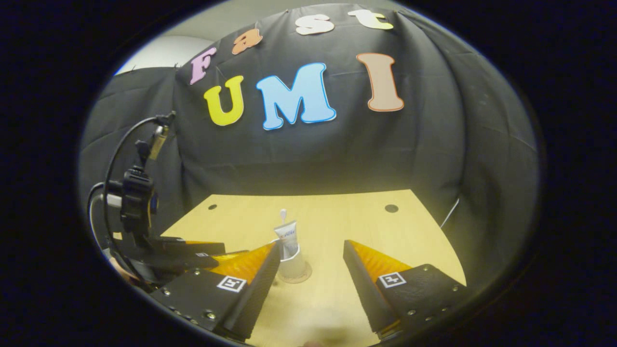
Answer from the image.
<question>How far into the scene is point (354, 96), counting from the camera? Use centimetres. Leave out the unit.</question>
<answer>52</answer>
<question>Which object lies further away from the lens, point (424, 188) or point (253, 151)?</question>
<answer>point (253, 151)</answer>
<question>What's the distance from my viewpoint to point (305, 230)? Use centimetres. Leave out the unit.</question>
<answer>49</answer>
